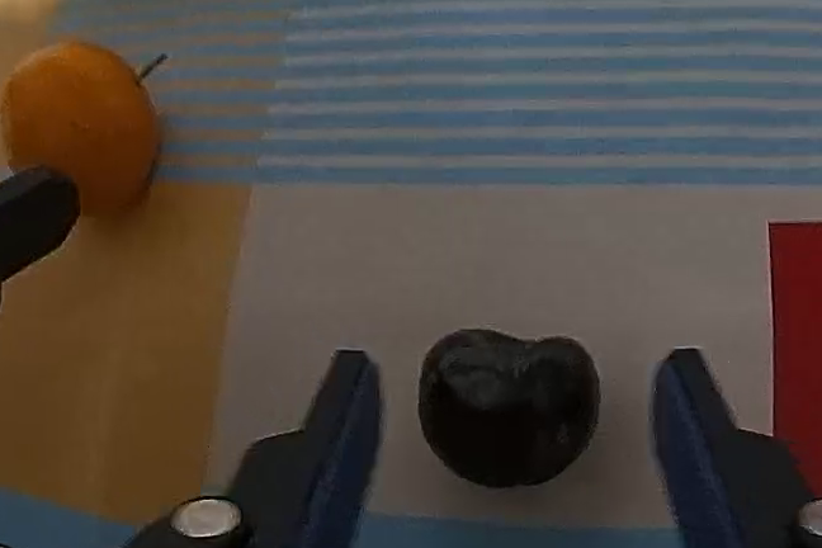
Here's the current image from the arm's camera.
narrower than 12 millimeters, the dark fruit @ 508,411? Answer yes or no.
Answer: No
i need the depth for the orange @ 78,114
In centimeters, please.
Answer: ~15 centimeters
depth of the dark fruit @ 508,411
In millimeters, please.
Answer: ~118 millimeters
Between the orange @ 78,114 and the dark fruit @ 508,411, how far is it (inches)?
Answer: ~4 inches
